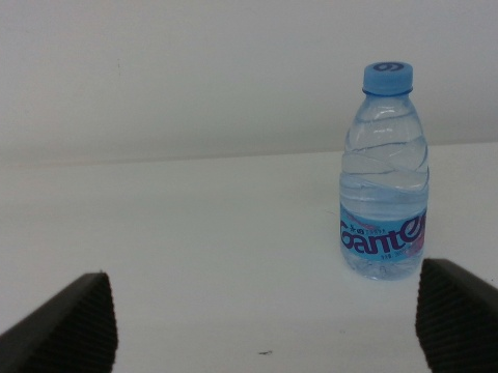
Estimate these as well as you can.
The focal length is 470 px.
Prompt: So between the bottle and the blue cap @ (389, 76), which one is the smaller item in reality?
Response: The blue cap

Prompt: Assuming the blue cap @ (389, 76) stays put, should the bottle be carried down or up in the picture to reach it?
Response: Up

